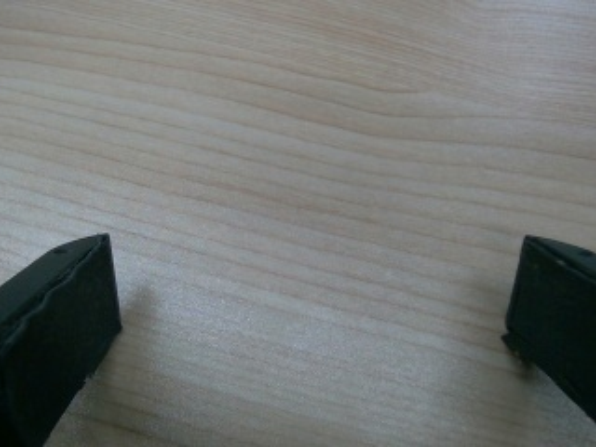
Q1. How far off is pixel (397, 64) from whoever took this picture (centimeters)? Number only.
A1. 13.5

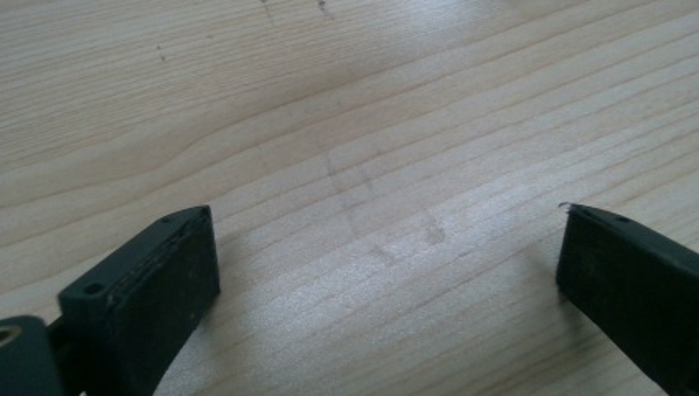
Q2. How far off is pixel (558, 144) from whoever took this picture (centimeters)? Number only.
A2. 11.4

